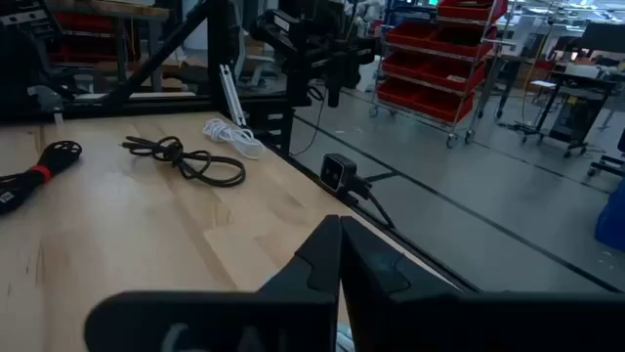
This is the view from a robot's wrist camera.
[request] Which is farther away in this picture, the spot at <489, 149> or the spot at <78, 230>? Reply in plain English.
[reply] The more distant is the spot at <489, 149>.
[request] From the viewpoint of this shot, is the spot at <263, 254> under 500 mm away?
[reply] Yes.
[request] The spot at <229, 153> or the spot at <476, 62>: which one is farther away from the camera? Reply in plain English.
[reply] The spot at <476, 62>, by depth.
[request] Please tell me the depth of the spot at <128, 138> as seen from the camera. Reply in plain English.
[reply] Estimated at 536 mm.
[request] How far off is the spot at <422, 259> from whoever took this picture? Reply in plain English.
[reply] Approximately 360 mm.
